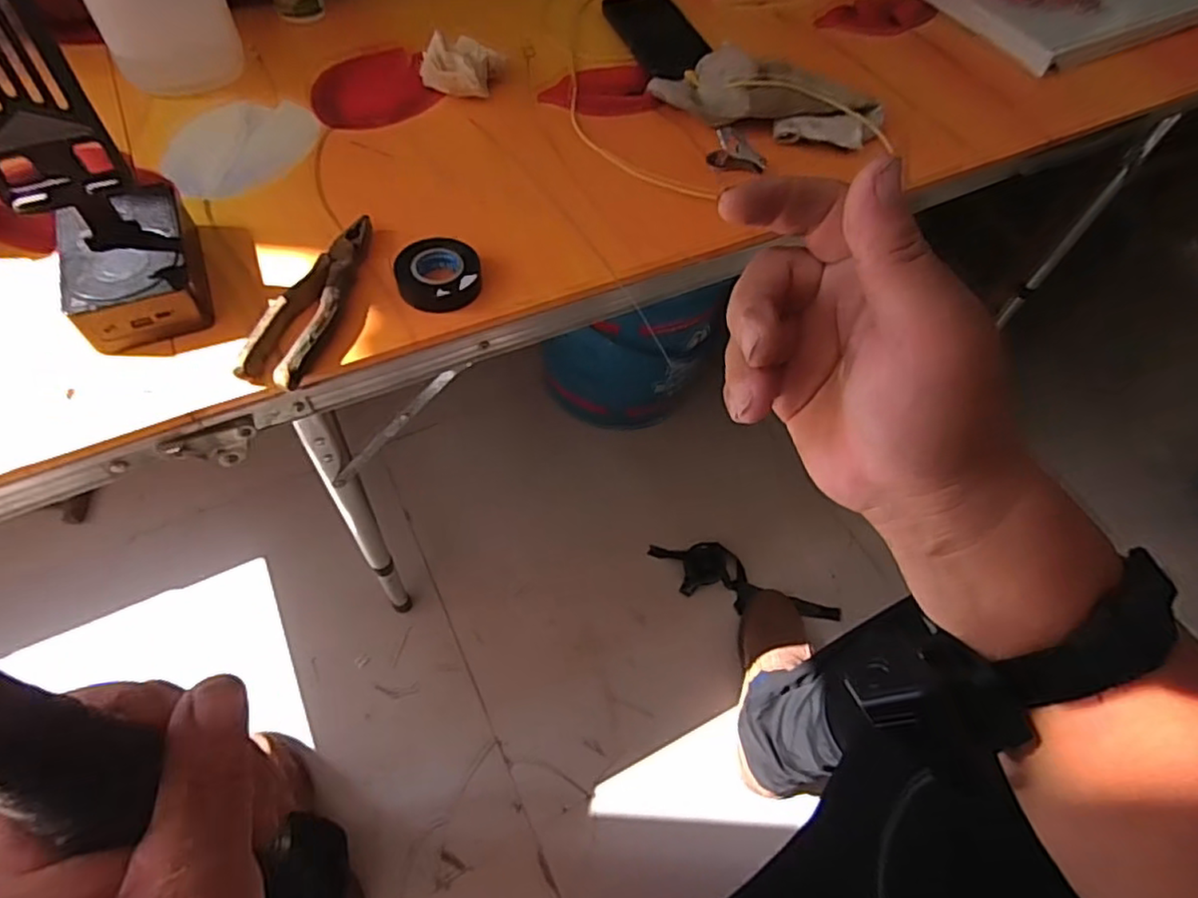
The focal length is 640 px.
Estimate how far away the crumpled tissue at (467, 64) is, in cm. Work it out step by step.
Edge pixels: (427, 44), (498, 75)
Actual size parallel to the image plane ≈ 7.5 cm
Size in the image = √((498 − 427)² + (75 − 44)²) = 77 px
Distance = focal length × actual size ÷ size in the image = 640 × 7.5 ÷ 77 = 62.3 cm
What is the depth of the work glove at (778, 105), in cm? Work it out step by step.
Edge pixels: (654, 78), (863, 145)
Actual size parallel to the image plane ≈ 21.5 cm
Size in the image = √((863 − 654)² + (145 − 78)²) = 219 px
Distance = focal length × actual size ÷ size in the image = 640 × 21.5 ÷ 219 = 62.8 cm
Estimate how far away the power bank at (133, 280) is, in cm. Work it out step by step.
Edge pixels: (112, 195), (155, 343)
Actual size parallel to the image plane ≈ 10.7 cm
Size in the image = √((155 − 112)² + (343 − 195)²) = 154 px
Distance = focal length × actual size ÷ size in the image = 640 × 10.7 ÷ 154 = 44.5 cm
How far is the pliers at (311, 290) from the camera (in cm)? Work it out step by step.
Edge pixels: (362, 215), (258, 381)
Actual size parallel to the image plane ≈ 14.2 cm
Size in the image = √((362 − 258)² + (381 − 215)²) = 196 px
Distance = focal length × actual size ÷ size in the image = 640 × 14.2 ÷ 196 = 46.4 cm
